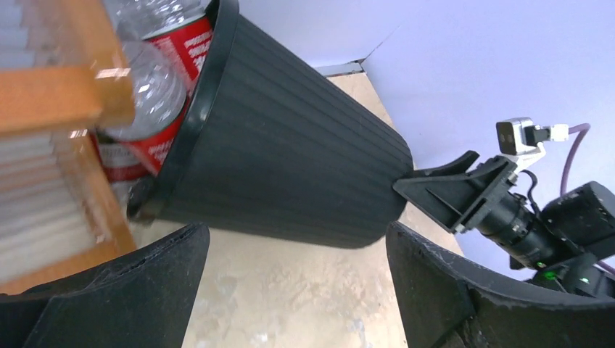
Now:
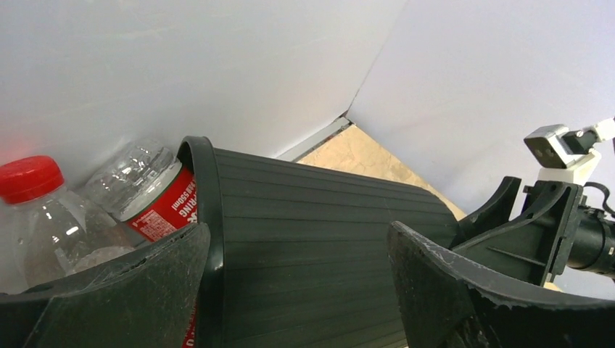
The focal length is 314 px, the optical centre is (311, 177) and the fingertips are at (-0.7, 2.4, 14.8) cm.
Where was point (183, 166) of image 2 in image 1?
[206, 15]
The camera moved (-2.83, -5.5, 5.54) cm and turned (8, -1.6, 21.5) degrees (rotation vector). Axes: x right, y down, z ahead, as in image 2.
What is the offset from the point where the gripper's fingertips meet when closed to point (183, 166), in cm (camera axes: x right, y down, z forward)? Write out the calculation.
In image 1: (206, 15)
Lens distortion: small
Corrected for the turn = (206, 15) rotated by (-8, 1.6, -21.5) degrees = (179, 112)
Shift in y = 112 - 166 = -54 px
Pixels from centre = 112 - 177 = -65 px
Depth = (focal length * move down - pixels from centre * move ahead) / shift = (314 * (-5.5) - (-65) * 5.54) / (-54) = (-1727 - (-360.1)) / (-54) = -1366.9 / (-54) = 25.3 cm
Right of the camera = (x - centre x) * depth / focal length = (183 - 311) * 25.3 / 314 = -10.3 cm
Down from the camera = (y - centre y) * depth / focal length = (166 - 177) * 25.3 / 314 = -0.9 cm
From the fingertips = (right, down, depth) - fingertips = (-10.3, -0.9, 25.3) - (-0.7, 2.4, 14.8) = (-9.6, -3.3, 10.5) cm
Would closing now pinch that exact spot? no
